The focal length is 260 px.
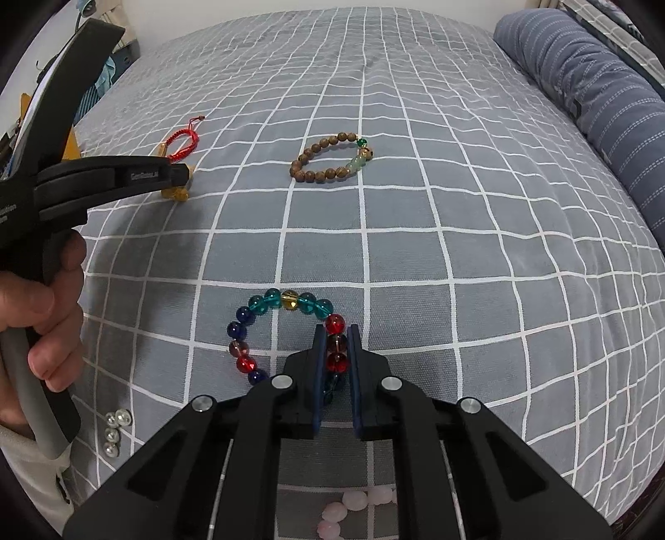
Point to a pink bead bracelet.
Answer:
(353, 502)

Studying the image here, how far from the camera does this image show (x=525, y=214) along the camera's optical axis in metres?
0.167

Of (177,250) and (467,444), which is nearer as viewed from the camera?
(467,444)

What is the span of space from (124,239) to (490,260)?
282 mm

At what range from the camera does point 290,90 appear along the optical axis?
0.913ft

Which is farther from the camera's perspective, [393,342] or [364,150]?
[364,150]

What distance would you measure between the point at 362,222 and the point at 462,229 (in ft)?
0.227

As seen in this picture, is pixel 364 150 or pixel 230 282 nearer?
pixel 230 282

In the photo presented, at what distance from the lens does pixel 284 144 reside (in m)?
0.207

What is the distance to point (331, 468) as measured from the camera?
0.098 m

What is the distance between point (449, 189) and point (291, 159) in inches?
5.06

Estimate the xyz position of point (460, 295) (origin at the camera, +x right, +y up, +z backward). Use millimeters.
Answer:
(70, -14, -137)

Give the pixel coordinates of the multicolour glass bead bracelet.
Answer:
(286,332)

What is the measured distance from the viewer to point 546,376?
0.112m

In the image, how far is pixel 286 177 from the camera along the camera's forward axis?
18.2 cm

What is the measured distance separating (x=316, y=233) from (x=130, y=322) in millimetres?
144

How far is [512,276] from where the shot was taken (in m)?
0.142

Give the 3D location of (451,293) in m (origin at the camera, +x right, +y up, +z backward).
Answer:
(0.064, -0.013, -0.138)

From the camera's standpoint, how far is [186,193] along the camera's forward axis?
173mm
